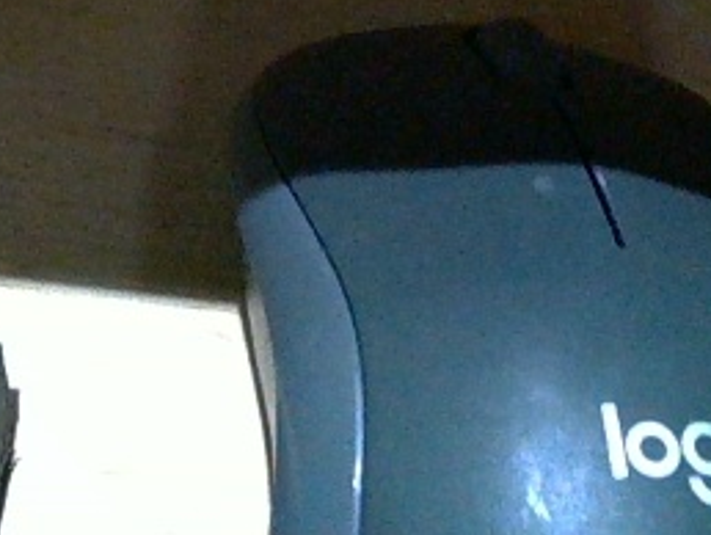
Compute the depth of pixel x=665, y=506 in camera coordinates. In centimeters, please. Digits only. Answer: 8.9
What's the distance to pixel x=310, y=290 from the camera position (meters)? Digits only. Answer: 0.101
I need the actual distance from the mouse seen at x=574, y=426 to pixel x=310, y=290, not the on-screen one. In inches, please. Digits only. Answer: 1.0
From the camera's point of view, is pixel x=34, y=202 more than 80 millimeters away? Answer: Yes.
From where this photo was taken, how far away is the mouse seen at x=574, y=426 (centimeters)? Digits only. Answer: 9.1
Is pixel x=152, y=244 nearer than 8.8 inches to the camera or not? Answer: Yes.
